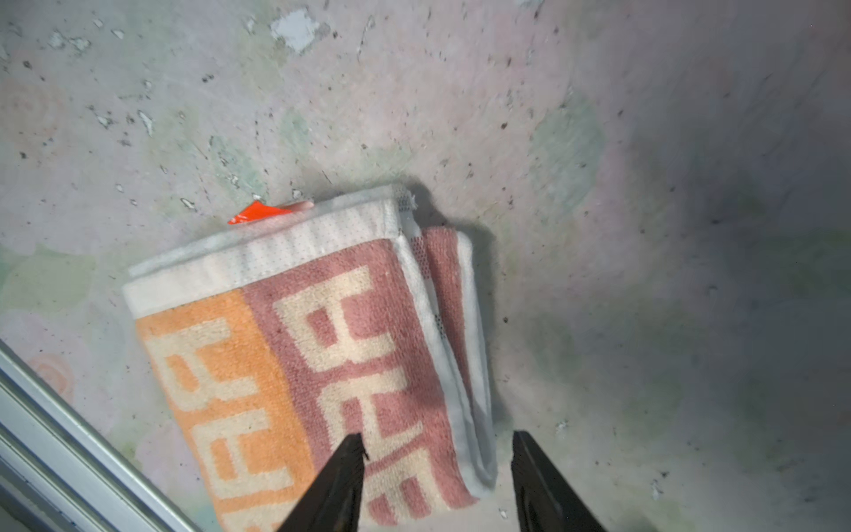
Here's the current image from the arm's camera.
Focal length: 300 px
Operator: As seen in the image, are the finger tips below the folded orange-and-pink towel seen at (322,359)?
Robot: Yes.
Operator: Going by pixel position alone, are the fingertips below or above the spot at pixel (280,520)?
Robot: In the photo, the fingertips are above the spot at pixel (280,520).
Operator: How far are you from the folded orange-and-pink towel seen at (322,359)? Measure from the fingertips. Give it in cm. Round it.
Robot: The folded orange-and-pink towel seen at (322,359) lies roughly 6 cm from the fingertips.
